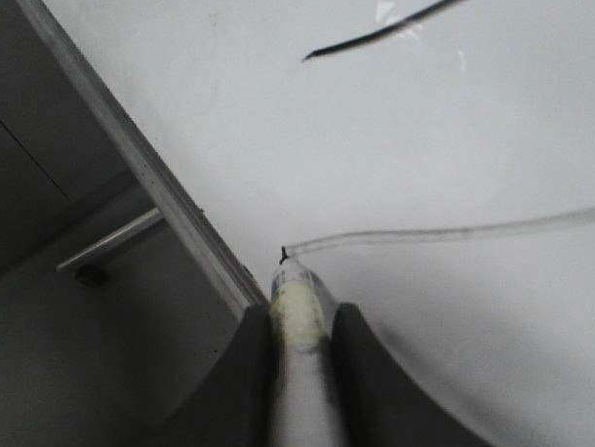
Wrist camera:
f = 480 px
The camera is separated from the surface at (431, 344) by 145 mm.
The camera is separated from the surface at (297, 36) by 165 mm.
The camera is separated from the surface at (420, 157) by 140 mm.
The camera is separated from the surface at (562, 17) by 115 mm.
